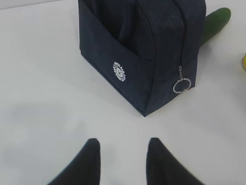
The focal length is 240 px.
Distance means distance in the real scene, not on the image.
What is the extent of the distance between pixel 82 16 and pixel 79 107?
13.7 centimetres

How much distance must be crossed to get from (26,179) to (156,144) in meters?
0.25

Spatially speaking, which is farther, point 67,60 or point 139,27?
point 67,60

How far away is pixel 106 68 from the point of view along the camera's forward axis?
35.9 cm

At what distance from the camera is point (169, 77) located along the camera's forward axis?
29.7 cm

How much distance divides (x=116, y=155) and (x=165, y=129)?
82 mm

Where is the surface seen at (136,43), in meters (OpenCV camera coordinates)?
(0.015, -0.055, 0.272)

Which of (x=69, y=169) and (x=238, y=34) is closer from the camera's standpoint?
(x=69, y=169)

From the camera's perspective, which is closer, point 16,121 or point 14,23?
point 16,121

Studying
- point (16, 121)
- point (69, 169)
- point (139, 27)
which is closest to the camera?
point (69, 169)

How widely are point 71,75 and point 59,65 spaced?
0.04 meters

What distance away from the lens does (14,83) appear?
0.40 meters

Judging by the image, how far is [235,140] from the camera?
0.34m

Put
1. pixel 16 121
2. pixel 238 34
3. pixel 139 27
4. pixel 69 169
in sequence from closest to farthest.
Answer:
pixel 69 169 → pixel 139 27 → pixel 16 121 → pixel 238 34

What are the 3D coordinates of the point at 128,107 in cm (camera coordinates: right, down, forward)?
(0.8, 2.4, 37.4)

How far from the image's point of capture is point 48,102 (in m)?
0.38

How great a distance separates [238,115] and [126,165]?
0.19m

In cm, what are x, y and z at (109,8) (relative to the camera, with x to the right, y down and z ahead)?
(-1.7, -10.2, 29.5)

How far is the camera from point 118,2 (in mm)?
271

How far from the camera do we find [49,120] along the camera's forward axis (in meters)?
0.35

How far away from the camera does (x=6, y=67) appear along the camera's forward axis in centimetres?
42.0

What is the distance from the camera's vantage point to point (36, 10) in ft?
1.74
